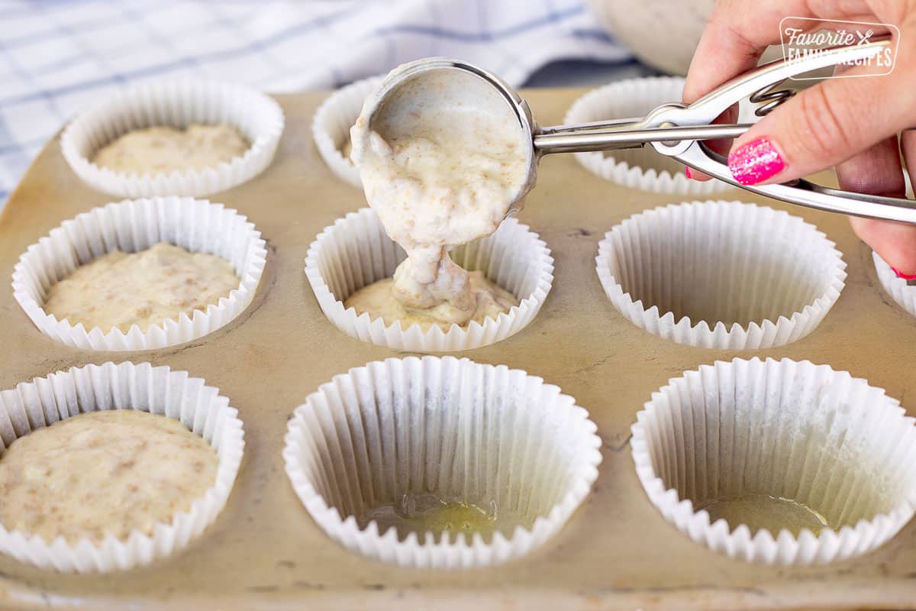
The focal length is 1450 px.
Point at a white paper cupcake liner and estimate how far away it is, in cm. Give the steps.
Pixel: (440, 455)
Endpoints: (283, 453), (599, 458)
Span in pixels = sqrt((599 - 283)**2 + (458 - 453)**2) = 316 px
True span ~ 7.0 cm
Depth = focal length * true span / span in pixels = 1450 * 7.0 / 316 = 32.1 cm
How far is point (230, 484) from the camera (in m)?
0.293
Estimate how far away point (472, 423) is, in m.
0.324
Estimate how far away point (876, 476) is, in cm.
31.3
